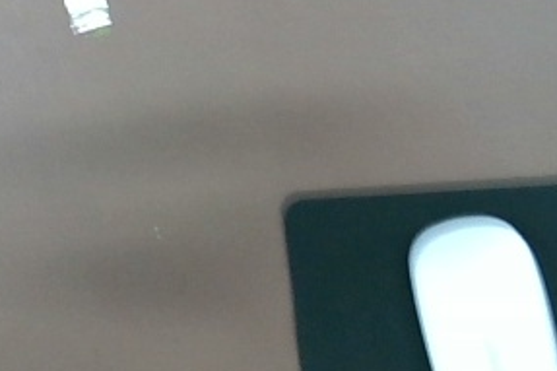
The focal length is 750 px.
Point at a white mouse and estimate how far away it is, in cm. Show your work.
Pixel: (480, 298)
Opposite edges: (427, 346), (551, 315)
Size in the image = √((551 - 427)² + (346 - 315)²) = 128 px
True size ≈ 6.2 cm
Distance = focal length × true size / size in the image = 750 × 6.2 / 128 = 36.3 cm
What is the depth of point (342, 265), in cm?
39.9
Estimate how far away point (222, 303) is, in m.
0.424
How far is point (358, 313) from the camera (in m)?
0.401
